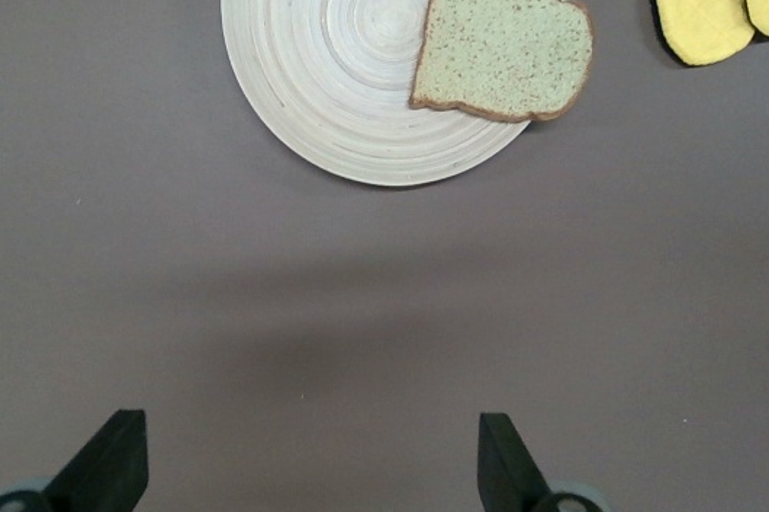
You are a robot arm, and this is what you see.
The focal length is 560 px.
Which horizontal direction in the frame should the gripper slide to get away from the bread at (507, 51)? Left
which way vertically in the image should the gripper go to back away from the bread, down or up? Down
